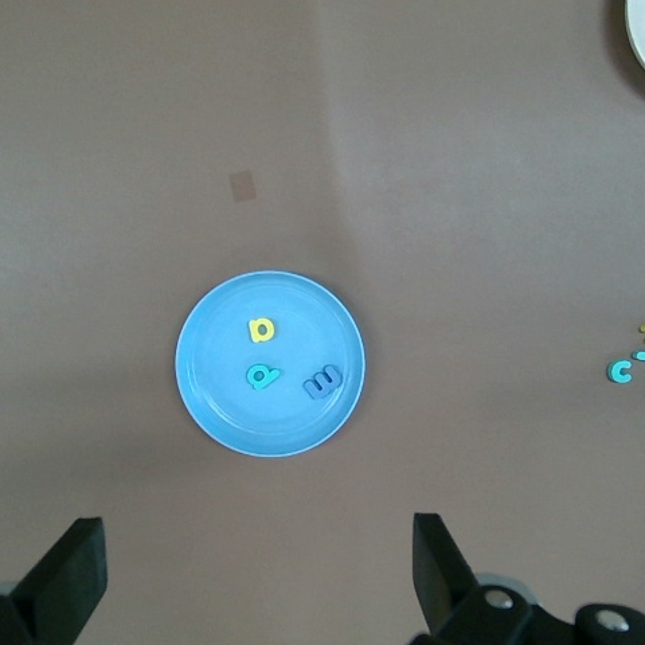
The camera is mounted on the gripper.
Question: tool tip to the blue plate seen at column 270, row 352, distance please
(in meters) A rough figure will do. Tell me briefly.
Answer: Measured from the fingertips, the blue plate seen at column 270, row 352 is 0.40 m away.

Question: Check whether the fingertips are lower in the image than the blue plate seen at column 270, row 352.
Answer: Yes.

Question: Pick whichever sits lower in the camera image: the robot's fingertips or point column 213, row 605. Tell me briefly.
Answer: In the camera image, point column 213, row 605 appears lower than the robot's fingertips.

